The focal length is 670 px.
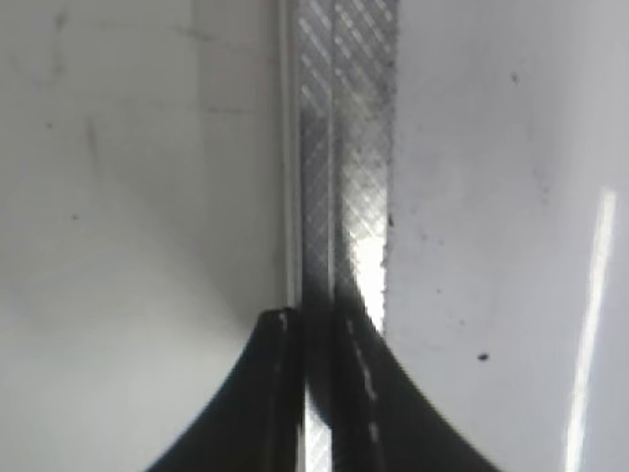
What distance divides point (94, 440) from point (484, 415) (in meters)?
0.078

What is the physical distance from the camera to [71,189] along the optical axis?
0.363 ft

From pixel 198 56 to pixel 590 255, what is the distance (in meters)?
0.083

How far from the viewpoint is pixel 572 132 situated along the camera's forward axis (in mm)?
120

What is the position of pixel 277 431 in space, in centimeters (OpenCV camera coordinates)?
(-0.5, 2.3, 8.3)

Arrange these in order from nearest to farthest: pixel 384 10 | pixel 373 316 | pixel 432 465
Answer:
pixel 432 465 < pixel 384 10 < pixel 373 316

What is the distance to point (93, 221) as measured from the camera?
0.113 m

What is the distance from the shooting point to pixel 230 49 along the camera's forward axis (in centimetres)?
10.6

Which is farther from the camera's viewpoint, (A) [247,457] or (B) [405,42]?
(B) [405,42]

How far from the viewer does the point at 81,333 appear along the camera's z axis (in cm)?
12.1

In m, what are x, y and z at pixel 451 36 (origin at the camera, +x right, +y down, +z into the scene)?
(0.023, -0.033, 0.109)

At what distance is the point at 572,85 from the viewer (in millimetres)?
116

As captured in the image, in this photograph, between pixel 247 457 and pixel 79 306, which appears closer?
pixel 247 457

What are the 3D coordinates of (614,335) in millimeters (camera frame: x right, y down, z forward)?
(61, 20, 142)

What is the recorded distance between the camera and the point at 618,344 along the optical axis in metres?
0.143

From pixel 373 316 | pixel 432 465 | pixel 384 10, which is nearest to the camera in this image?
pixel 432 465

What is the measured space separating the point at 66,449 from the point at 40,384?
15mm

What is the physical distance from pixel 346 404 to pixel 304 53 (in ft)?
0.176

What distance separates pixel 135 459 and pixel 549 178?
0.312 feet

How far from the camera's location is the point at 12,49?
3.94 inches

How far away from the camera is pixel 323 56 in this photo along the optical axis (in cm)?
10.6

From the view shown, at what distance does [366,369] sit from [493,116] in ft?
0.164
